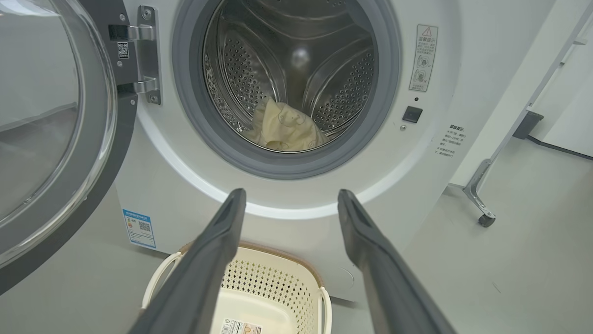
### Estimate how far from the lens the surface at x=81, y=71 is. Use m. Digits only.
0.233

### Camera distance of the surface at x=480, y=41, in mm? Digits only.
270

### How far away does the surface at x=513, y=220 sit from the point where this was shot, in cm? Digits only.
109.2

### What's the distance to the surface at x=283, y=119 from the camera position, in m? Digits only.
0.484

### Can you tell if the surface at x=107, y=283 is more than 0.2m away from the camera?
Yes.

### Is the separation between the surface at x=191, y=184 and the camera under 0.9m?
Yes.

